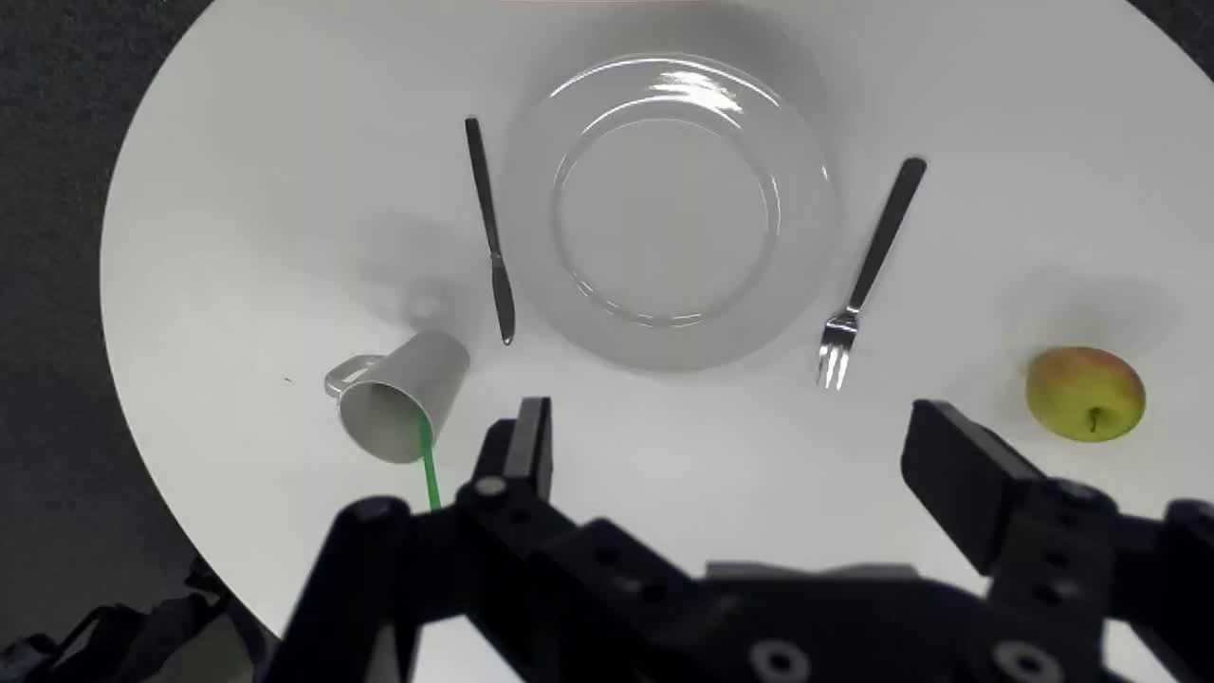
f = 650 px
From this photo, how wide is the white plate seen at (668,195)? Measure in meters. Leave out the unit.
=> 0.251
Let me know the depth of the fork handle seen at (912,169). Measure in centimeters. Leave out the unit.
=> 45.6
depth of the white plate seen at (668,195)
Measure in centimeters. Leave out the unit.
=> 49.8
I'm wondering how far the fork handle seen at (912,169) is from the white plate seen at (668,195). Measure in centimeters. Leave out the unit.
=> 17.3
